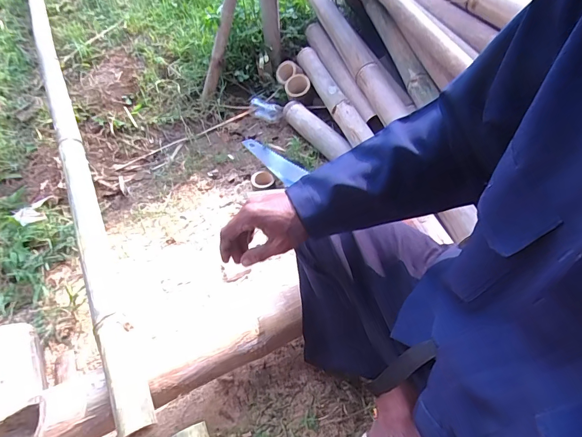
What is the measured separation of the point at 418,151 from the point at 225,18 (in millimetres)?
858

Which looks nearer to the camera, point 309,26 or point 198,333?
point 198,333

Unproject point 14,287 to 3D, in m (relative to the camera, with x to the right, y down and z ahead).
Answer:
(-0.590, 0.147, 0.781)

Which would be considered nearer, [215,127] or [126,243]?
[126,243]

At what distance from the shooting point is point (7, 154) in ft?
3.41

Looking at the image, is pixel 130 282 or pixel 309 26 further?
pixel 309 26

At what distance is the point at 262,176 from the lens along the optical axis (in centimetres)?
95.9

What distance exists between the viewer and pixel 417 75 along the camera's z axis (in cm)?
92.0

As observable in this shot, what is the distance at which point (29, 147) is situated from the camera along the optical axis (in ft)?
3.50

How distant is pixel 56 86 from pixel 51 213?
35.3cm

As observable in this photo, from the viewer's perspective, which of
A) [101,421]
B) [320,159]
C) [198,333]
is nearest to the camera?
[101,421]

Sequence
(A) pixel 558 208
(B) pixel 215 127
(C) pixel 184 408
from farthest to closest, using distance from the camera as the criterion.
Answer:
(B) pixel 215 127, (C) pixel 184 408, (A) pixel 558 208

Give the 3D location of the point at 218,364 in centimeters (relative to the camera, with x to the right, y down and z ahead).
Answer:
(-11.3, 22.6, 56.7)

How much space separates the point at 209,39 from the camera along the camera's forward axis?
1.16m

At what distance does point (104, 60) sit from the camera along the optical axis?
1273 millimetres

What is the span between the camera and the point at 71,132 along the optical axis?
2.749ft

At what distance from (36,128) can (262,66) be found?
28.02 inches

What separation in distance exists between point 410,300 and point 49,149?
1.09 metres

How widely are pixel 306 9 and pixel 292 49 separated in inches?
6.83

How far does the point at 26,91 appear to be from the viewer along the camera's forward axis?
1198mm

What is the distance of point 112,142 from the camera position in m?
1.09

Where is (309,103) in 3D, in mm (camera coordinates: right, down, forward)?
(55, -345, 1102)

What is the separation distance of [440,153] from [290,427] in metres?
0.50
